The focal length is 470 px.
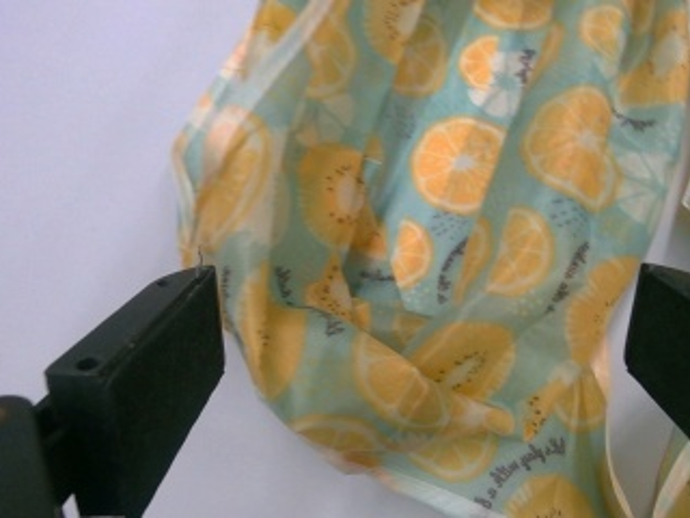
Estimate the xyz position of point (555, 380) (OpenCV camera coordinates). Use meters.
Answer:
(0.075, 0.044, 0.163)

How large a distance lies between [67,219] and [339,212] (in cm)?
17.1

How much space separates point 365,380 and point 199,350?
0.063 m

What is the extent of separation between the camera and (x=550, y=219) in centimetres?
15.9

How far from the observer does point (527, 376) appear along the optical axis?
0.166 m

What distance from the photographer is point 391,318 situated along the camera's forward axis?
0.201 metres

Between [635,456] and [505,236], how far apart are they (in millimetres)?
104

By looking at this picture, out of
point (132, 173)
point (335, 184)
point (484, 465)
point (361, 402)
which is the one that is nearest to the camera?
point (361, 402)

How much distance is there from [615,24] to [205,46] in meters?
0.221

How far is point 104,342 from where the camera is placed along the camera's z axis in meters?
0.069

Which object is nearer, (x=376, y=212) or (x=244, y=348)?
(x=244, y=348)

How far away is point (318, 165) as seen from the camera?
18.7 cm

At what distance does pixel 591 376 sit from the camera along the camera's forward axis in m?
0.177

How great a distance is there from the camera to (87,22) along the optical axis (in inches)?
12.25

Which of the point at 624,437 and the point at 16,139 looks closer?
the point at 624,437

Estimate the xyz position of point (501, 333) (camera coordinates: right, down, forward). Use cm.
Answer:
(5.4, 2.6, 15.8)

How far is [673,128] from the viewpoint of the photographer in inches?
7.12

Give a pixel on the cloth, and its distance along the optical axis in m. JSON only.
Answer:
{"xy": [456, 216], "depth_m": 0.221}
